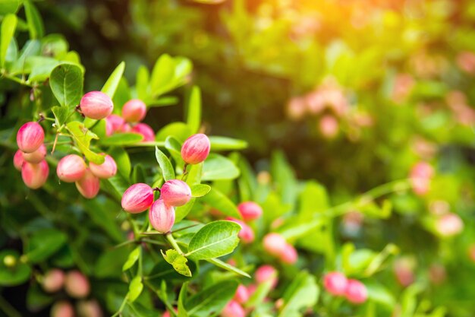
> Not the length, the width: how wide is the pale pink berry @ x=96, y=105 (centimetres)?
1.6cm.
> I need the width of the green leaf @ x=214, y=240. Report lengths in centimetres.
1.9cm.
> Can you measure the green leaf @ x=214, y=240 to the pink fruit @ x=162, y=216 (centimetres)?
3.3cm.
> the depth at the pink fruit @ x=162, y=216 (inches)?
17.3in.
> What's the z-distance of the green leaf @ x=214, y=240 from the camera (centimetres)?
45.0cm.
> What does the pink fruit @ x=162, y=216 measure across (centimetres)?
1.4cm.
